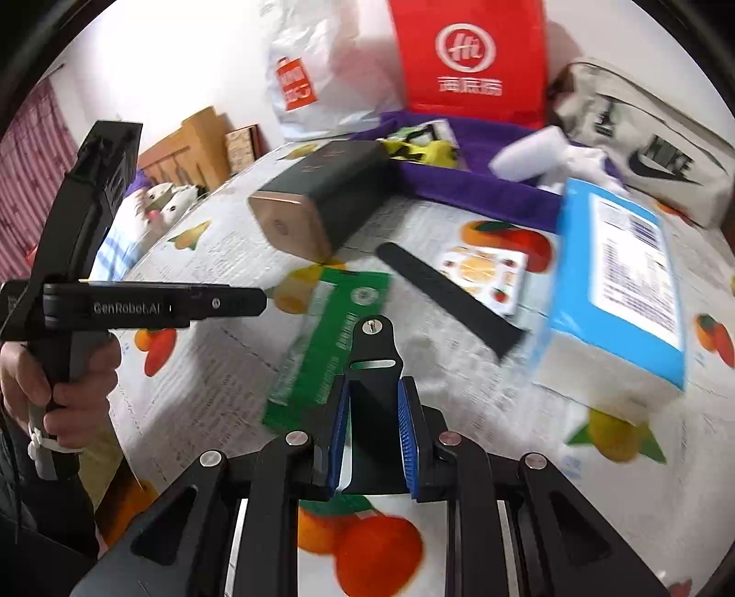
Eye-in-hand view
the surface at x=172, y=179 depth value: 104.7 centimetres
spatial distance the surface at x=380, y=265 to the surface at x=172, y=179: 146.0 centimetres
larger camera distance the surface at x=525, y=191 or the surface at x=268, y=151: The surface at x=268, y=151
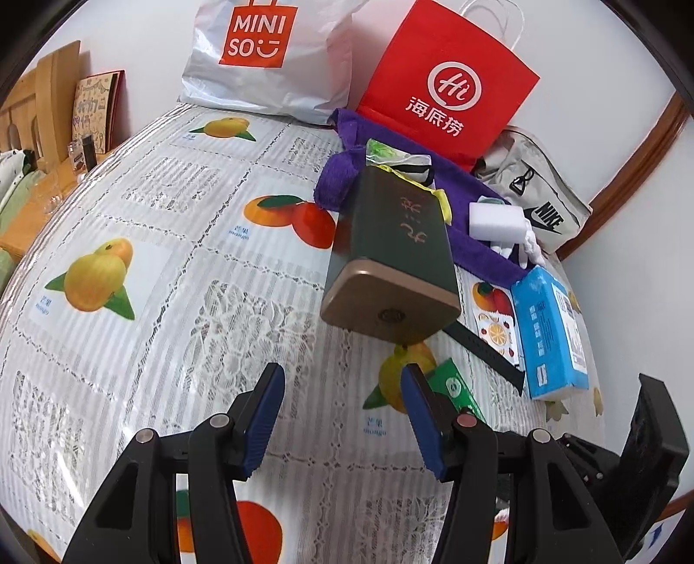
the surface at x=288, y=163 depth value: 26.2 centimetres
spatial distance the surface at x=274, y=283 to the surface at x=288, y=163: 16.0 centimetres
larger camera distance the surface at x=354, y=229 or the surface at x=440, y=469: The surface at x=354, y=229
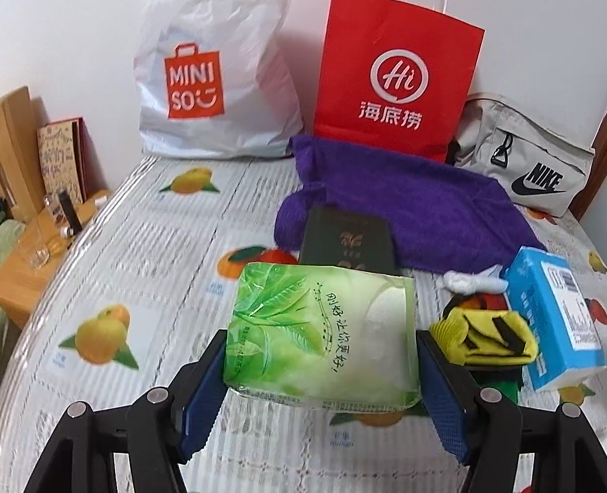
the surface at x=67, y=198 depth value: 48.2 centimetres
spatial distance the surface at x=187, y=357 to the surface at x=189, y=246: 12.7 centimetres
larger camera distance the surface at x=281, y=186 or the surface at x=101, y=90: The surface at x=101, y=90
